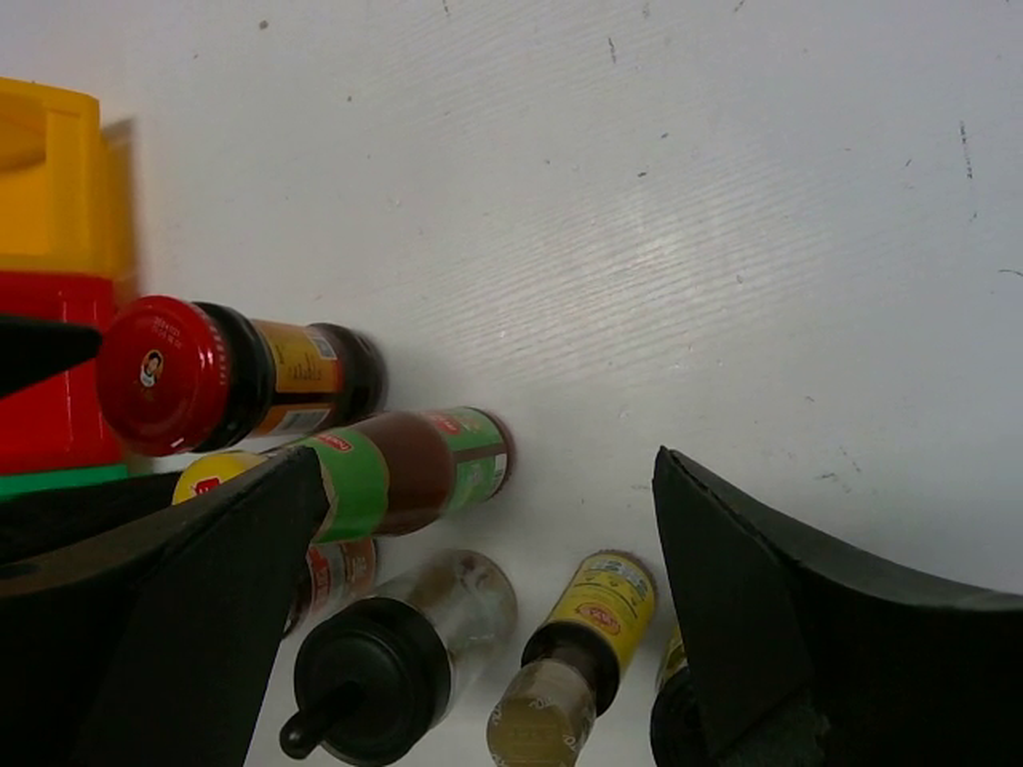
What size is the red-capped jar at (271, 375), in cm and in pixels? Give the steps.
Physical span ≈ 14.3 cm
Endpoints: (96, 375), (384, 375)
Apparent span = 384 - 96 = 288 px
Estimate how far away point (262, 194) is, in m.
0.40
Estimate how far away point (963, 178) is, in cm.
27.7
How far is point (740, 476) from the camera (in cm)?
30.6
